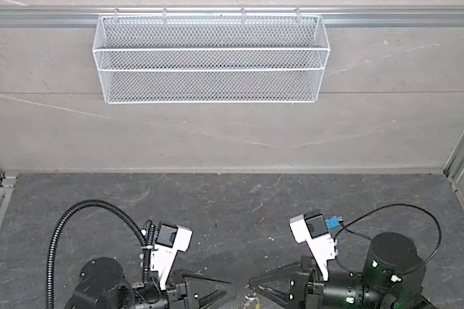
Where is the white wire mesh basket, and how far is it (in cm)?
(184, 70), 94.8 cm
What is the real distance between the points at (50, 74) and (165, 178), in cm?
36.7
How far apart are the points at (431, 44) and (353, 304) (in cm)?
63.6
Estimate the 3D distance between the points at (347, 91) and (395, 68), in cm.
10.7
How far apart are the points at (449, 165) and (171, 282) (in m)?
0.919
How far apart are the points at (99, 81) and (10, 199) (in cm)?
43.9
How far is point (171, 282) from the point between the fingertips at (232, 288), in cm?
10.0
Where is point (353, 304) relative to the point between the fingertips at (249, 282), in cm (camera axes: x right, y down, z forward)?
14.3, 2.5, -3.0
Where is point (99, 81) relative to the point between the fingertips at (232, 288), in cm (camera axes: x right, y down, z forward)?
-24.2, -36.4, 20.0
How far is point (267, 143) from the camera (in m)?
1.202
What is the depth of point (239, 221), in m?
1.133
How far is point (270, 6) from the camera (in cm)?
93.2
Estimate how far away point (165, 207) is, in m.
1.166
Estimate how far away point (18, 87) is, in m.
1.075
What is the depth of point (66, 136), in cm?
117.3
